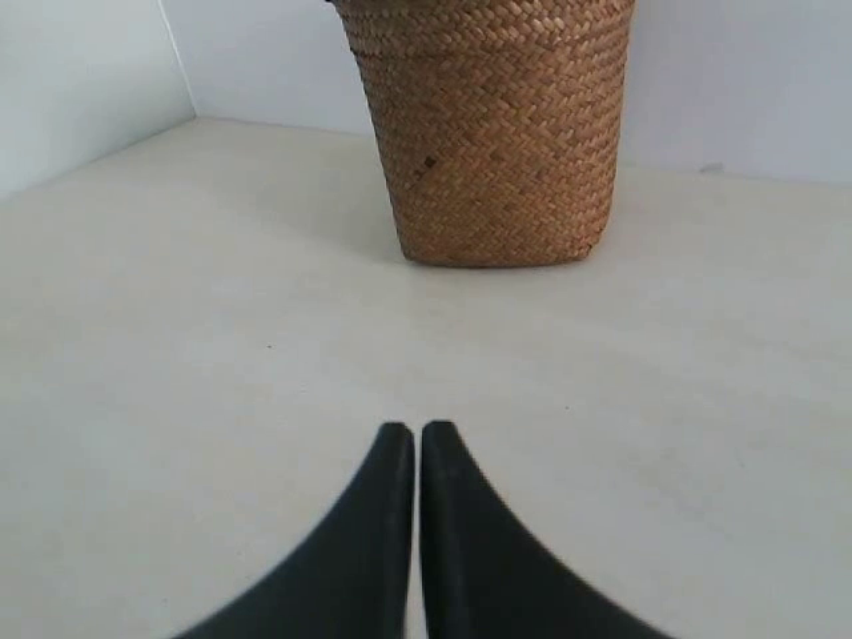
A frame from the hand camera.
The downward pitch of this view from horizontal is 34°.
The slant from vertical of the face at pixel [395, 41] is 11°.
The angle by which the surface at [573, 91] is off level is 86°.
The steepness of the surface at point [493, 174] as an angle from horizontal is 85°.
